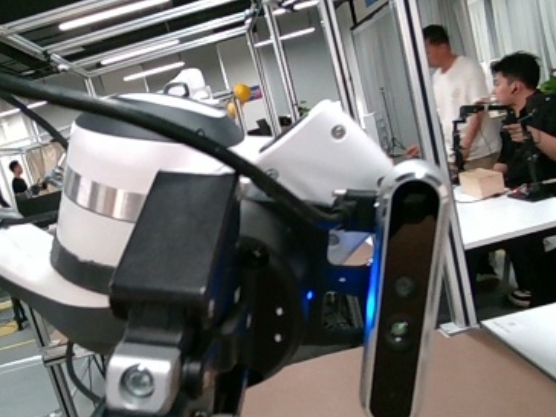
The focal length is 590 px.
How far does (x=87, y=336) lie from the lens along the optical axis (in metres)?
0.280

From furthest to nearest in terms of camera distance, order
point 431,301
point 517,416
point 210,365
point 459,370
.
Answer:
point 459,370 > point 517,416 > point 431,301 > point 210,365

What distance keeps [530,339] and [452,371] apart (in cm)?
18.0

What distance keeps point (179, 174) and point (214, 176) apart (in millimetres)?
15

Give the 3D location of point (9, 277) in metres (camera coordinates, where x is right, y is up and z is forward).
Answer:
(-0.143, -0.036, 0.300)

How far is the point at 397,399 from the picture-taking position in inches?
8.77

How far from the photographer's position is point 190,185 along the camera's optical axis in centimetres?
20.6

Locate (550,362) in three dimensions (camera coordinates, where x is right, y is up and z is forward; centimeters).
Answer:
(48.1, -27.6, 108.5)

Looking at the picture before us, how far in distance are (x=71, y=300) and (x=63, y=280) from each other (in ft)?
0.036

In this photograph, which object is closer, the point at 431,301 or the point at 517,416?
the point at 431,301

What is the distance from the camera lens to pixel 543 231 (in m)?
2.126

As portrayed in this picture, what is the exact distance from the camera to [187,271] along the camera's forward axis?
0.176 m

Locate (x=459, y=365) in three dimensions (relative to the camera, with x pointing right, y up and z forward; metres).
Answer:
(0.345, -0.303, 1.156)

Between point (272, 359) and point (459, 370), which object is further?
point (459, 370)

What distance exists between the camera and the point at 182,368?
166 millimetres

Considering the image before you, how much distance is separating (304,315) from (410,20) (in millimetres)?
1086

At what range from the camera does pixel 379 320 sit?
0.710ft

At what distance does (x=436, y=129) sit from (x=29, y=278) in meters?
1.072

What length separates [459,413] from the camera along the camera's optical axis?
98.6 cm

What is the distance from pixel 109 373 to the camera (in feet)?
0.517

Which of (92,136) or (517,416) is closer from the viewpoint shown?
(92,136)

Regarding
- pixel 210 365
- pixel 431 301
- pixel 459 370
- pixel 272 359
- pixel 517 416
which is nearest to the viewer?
pixel 210 365

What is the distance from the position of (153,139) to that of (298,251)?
71 millimetres
